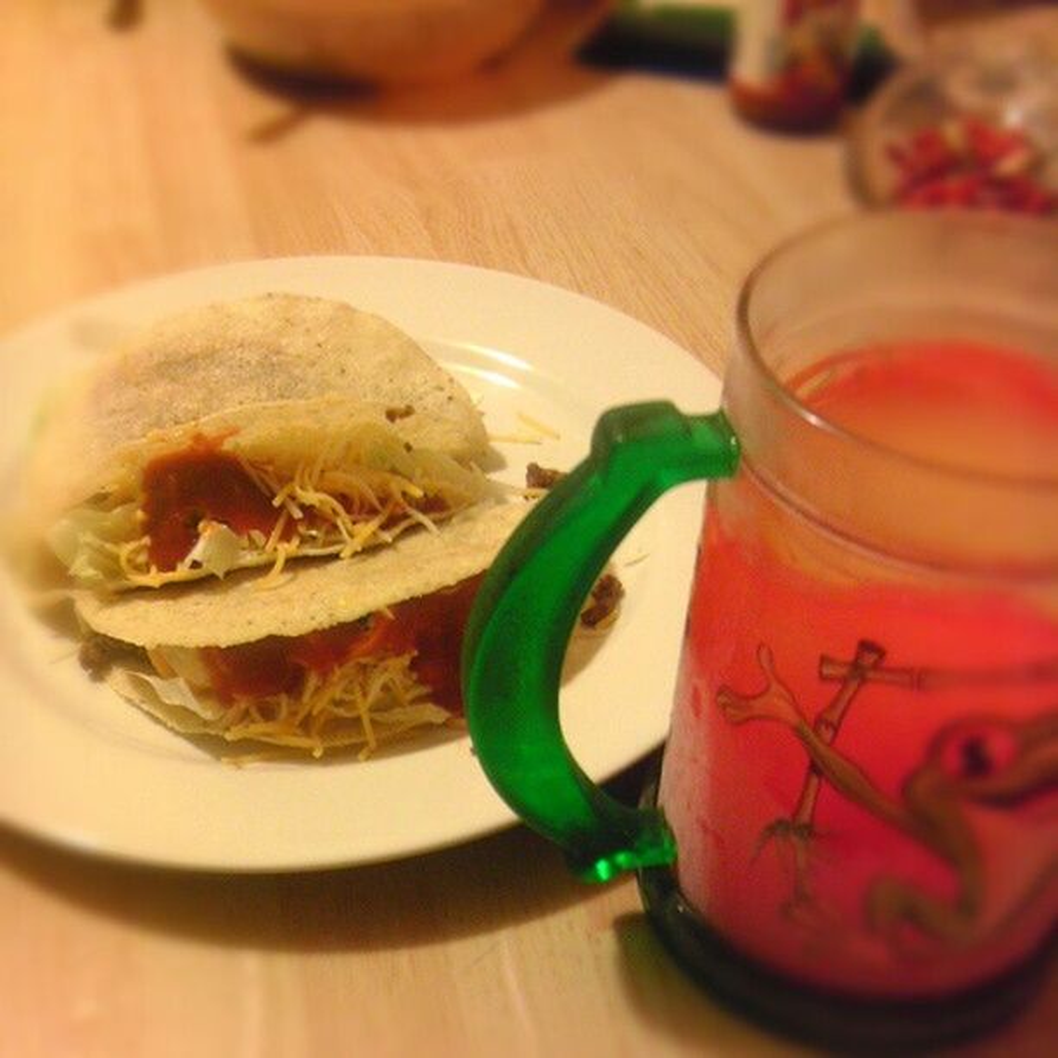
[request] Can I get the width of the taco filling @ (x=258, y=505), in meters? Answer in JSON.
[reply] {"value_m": 0.041}
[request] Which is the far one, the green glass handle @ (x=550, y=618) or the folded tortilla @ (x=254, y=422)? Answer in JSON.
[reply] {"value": "folded tortilla"}
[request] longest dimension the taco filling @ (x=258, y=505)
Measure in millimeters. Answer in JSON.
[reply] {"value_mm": 124}
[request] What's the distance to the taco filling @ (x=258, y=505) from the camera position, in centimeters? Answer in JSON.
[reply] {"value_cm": 56.9}
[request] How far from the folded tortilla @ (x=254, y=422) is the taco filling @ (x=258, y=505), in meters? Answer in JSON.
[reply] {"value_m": 0.024}
